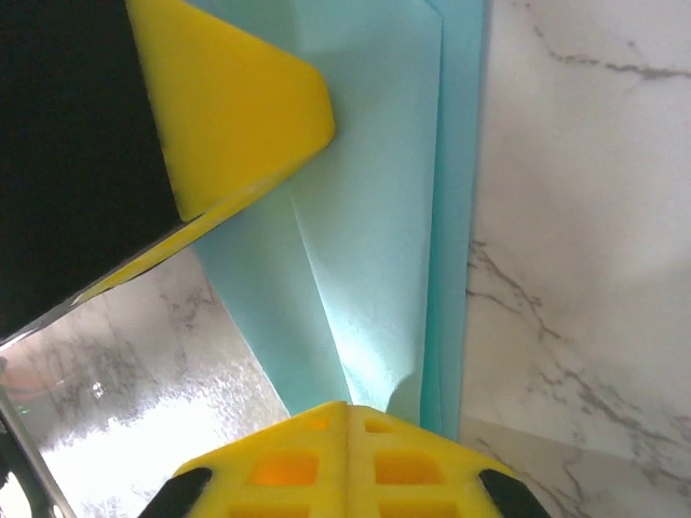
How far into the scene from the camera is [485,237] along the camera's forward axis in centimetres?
7.8

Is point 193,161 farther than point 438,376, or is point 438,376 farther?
point 438,376

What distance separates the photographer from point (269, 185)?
0.295ft

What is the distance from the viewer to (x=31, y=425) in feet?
0.97

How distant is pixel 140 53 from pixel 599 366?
86 mm

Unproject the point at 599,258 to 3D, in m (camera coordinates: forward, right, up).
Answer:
(0.067, 0.041, 0.001)

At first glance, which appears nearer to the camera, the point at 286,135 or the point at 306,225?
the point at 286,135

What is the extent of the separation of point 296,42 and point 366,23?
0.02 m

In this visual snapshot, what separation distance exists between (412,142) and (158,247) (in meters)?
0.05

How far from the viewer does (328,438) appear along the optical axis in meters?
0.07

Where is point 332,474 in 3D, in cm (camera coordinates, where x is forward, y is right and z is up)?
(6.3, -0.2, -3.2)

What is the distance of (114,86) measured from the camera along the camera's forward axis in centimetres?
6.1

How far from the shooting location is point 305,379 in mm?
112

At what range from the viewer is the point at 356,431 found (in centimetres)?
7.7

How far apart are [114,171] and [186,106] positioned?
0.01 m

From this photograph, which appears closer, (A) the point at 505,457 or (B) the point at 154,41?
(B) the point at 154,41

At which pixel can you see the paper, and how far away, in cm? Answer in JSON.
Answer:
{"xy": [378, 271], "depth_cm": 9.1}

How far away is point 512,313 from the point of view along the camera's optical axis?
7.7cm
